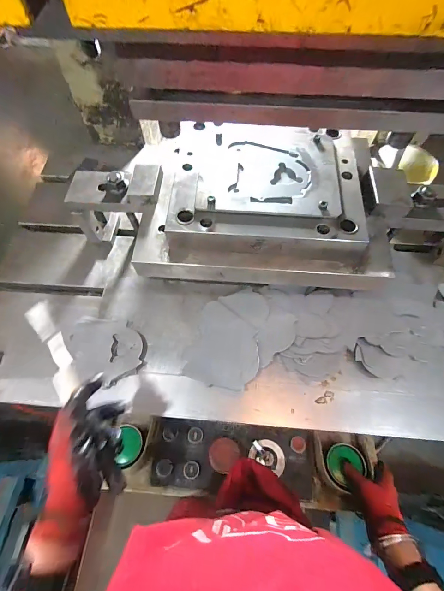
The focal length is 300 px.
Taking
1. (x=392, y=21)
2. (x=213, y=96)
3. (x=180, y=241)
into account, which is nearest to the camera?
(x=392, y=21)

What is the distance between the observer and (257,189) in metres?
0.506

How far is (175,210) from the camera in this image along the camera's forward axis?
491 millimetres

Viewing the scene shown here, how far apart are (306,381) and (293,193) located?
336 millimetres

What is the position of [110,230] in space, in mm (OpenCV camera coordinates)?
(-255, -148, 689)

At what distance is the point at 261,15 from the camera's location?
0.153 meters

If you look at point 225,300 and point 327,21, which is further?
point 225,300

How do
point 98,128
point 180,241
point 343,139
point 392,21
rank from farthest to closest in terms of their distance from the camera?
1. point 98,128
2. point 343,139
3. point 180,241
4. point 392,21

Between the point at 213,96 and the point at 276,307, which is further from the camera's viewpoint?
the point at 276,307

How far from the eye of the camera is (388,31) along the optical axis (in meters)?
0.157

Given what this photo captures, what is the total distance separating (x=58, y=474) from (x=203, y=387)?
0.267 meters

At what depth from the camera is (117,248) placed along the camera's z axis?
697mm

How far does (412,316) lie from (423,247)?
208mm

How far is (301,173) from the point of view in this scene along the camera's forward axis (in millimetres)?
523

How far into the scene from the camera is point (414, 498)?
1149mm

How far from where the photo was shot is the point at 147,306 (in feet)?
2.031

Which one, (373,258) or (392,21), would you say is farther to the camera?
(373,258)

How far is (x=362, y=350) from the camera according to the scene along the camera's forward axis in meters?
0.562

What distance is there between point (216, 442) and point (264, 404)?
0.427 feet

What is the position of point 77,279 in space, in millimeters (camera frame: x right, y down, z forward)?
(-316, -35, 659)

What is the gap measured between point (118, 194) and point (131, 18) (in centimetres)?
44.1

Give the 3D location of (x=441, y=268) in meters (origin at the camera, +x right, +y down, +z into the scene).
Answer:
(0.485, -0.060, 0.666)

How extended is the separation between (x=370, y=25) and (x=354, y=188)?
39.2 cm
